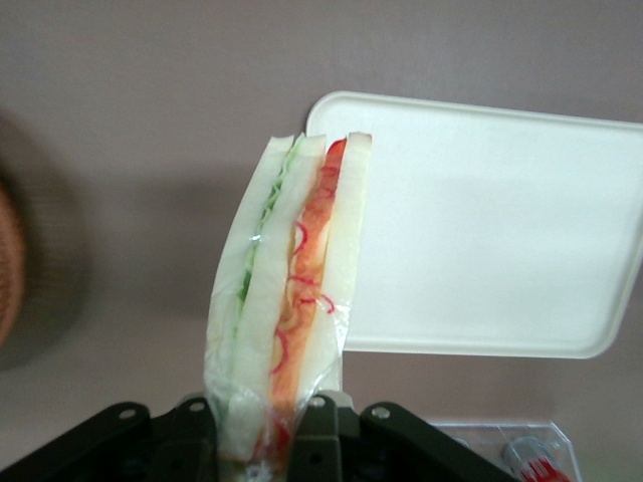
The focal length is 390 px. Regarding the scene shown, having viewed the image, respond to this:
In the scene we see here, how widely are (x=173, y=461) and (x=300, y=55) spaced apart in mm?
347

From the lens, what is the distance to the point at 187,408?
114 millimetres

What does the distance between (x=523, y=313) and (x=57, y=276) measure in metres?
0.51

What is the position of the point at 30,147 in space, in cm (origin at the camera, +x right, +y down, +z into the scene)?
(-27.1, -9.1, 35.7)

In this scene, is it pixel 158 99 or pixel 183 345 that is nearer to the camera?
pixel 158 99

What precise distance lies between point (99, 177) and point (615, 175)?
52.1cm

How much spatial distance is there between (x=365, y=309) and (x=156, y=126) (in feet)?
0.92

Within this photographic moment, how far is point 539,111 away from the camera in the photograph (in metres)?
0.38

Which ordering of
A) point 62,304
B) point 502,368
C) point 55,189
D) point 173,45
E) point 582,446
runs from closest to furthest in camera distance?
1. point 173,45
2. point 55,189
3. point 62,304
4. point 502,368
5. point 582,446

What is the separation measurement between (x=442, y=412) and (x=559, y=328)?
17.0cm

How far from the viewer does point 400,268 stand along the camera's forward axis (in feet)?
1.37

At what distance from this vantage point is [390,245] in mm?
410

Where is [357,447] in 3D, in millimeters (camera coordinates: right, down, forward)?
(9, 55, 106)

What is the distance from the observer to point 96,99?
13.79 inches

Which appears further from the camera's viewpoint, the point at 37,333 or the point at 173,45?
the point at 37,333

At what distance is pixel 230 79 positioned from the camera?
354 millimetres

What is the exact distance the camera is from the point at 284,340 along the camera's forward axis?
0.404 ft

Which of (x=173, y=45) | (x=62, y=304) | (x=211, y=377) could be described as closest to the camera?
(x=211, y=377)

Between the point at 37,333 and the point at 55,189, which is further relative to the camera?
the point at 37,333

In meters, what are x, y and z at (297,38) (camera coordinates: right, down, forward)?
(-0.024, -0.187, 0.349)

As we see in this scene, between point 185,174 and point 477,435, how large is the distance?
0.46m

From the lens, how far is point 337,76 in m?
0.36

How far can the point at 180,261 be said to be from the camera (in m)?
0.40
